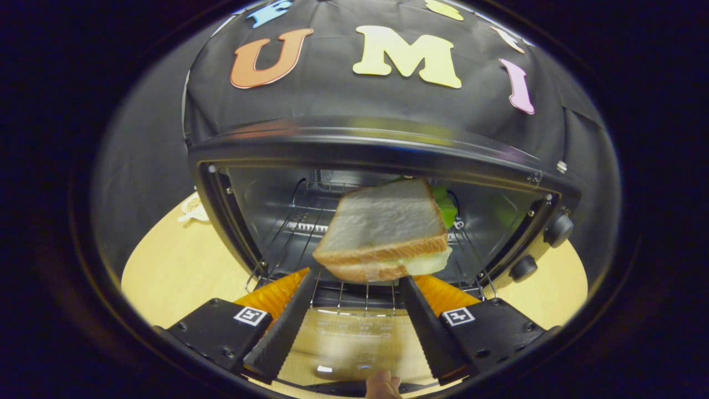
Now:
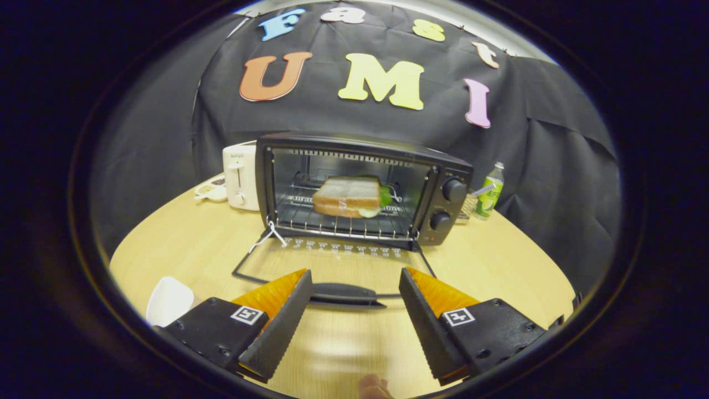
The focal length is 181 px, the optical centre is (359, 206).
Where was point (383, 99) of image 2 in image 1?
[412, 74]
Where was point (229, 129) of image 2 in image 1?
[223, 124]
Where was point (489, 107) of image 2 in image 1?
[529, 91]
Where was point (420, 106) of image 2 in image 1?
[457, 84]
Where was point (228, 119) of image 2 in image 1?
[221, 113]
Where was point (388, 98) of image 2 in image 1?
[417, 73]
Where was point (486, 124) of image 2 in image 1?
[530, 110]
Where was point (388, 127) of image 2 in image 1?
[422, 108]
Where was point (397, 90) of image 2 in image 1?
[428, 64]
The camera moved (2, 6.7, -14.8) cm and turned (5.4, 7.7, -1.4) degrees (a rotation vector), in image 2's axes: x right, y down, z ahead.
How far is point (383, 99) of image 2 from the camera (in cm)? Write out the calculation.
Same point in image 1: (412, 74)
Lens distortion: too large to triangulate
Estimated depth ≈ 59.3 cm
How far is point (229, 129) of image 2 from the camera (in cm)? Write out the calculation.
Same point in image 1: (223, 124)
Lens distortion: too large to triangulate
Estimated depth ≈ 54.1 cm
